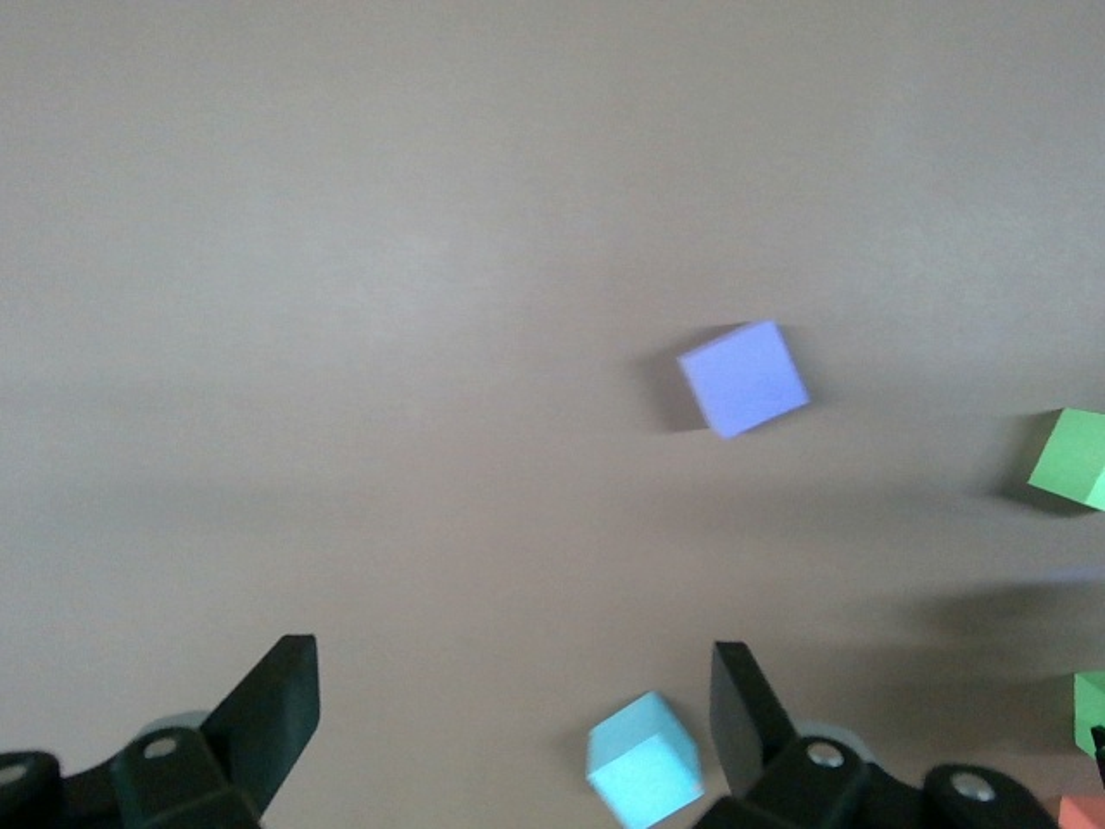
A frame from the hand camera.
Suppose the purple block at (743, 375) is pushed on its right side, camera view. Does it slide toward the green block at (1067, 470)?
1: no
2: yes
Answer:
1
If the image were flipped top-to-bottom, would the green block at (1067, 470) lie to the left or right of the purple block at (743, 375)?
1: right
2: left
Answer:
1
